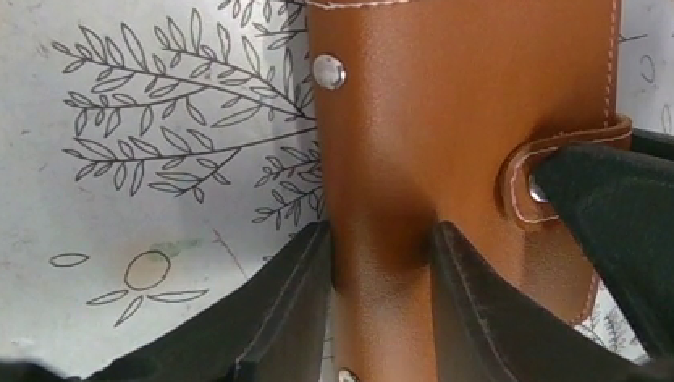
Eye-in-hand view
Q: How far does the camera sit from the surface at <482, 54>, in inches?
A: 5.4 in
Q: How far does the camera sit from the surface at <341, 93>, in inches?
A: 5.0 in
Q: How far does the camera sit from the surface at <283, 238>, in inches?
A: 5.8 in
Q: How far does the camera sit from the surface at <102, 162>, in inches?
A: 4.8 in
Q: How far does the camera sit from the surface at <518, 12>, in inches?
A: 5.4 in
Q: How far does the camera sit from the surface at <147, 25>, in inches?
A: 4.5 in
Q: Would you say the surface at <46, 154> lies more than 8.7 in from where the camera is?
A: no
